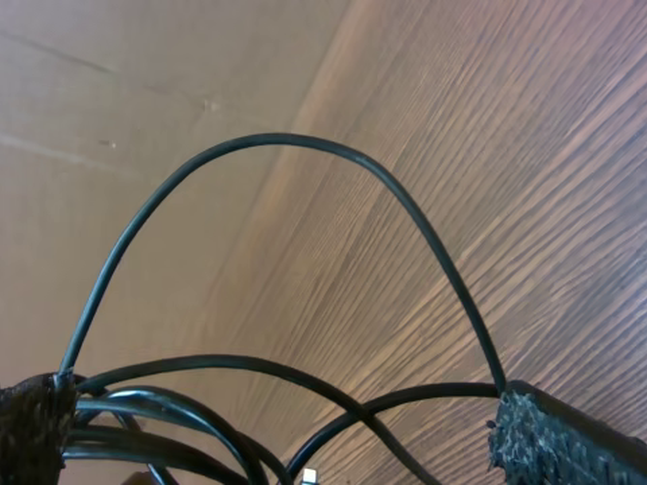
* **further back: the spot at (616, 104) or the spot at (531, 58):** the spot at (531, 58)
* **direct distance the spot at (392, 179)–the spot at (616, 104):** 162 millimetres
* **closest to lens, the spot at (316, 302) or the spot at (38, 108):** the spot at (316, 302)
* **depth at the spot at (151, 194):** 638 millimetres
* **the spot at (38, 108) to the spot at (449, 360) dist:** 557 millimetres
* **more distant of the spot at (392, 179) / the spot at (449, 360):** the spot at (392, 179)
